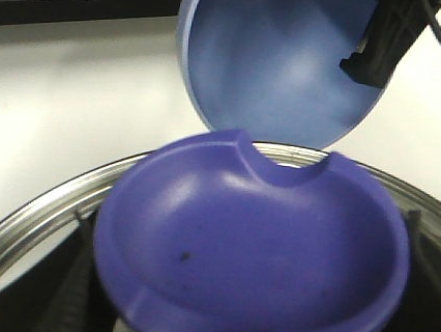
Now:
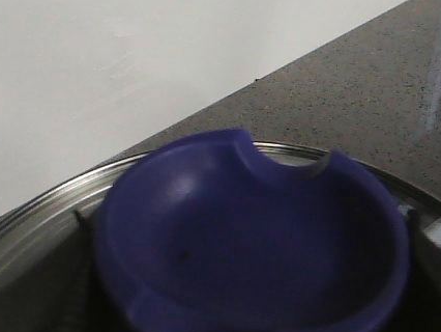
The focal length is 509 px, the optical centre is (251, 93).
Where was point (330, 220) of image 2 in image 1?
moved
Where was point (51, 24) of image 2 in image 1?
hidden
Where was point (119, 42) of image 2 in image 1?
hidden
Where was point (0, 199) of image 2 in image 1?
hidden
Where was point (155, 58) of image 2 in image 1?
hidden
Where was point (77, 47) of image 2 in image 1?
hidden
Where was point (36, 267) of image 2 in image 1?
on the gripper
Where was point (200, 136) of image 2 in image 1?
moved
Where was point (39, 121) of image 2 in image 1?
hidden
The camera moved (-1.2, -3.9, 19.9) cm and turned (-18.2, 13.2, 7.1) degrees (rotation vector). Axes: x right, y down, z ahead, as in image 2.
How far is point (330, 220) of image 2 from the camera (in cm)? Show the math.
Match in image 1: it moved, so can't triangulate
Estimated depth ≈ 12.0 cm
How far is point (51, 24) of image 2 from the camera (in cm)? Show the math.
Match in image 1: hidden, so can't triangulate
Estimated depth ≈ 33.8 cm
